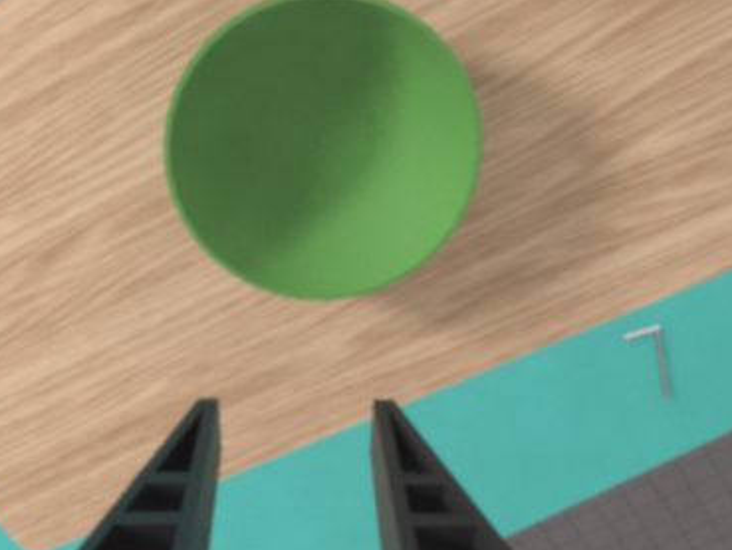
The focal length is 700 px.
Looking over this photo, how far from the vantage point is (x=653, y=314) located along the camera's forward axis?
45.7 cm

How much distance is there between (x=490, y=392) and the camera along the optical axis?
0.473m

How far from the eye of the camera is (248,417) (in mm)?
465

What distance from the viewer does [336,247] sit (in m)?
0.391

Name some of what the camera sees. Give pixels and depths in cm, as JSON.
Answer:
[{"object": "bowl", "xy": [322, 143], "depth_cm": 38.1}, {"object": "hex key", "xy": [659, 354], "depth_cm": 46.7}]

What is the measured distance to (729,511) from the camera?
149.5cm

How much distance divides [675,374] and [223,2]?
36.5 centimetres

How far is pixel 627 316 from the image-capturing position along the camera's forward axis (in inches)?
17.94

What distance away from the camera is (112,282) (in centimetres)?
41.0

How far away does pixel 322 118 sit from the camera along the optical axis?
375mm

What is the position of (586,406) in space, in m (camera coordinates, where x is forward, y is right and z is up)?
(0.485, 0.146, -0.089)

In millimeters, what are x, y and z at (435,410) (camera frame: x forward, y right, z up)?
(476, 45, -91)
